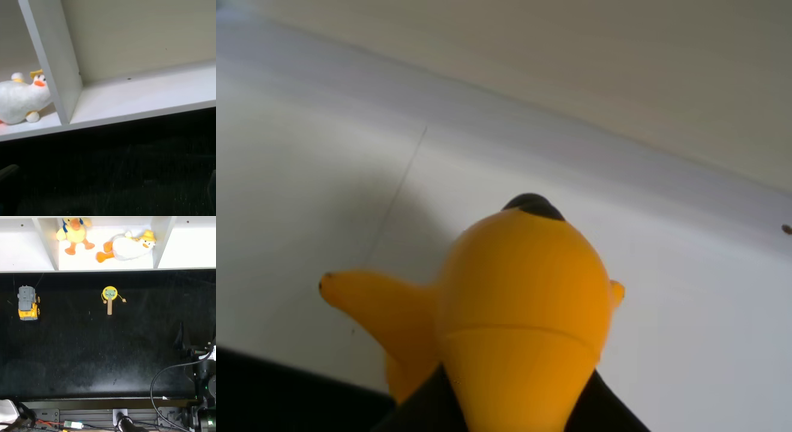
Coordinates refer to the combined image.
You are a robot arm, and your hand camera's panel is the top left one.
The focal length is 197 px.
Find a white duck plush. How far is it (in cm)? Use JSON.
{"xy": [15, 102], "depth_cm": 31.9}
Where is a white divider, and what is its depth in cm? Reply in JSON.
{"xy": [54, 60], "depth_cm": 30.1}
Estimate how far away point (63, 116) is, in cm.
32.3
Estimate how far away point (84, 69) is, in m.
0.462
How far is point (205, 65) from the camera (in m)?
0.447
